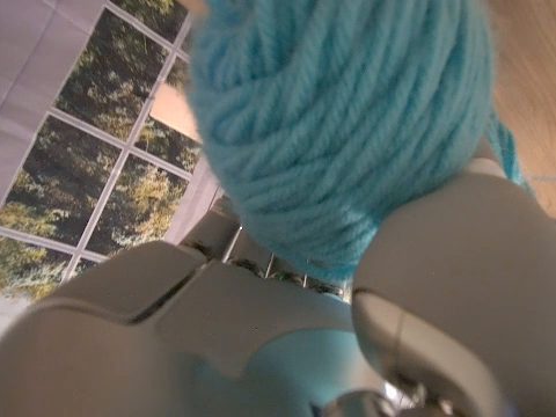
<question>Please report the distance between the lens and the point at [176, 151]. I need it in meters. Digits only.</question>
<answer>0.571</answer>
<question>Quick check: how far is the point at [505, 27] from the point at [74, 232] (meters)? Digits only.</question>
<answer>0.710</answer>
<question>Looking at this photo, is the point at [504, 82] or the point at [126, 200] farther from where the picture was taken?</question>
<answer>point at [126, 200]</answer>
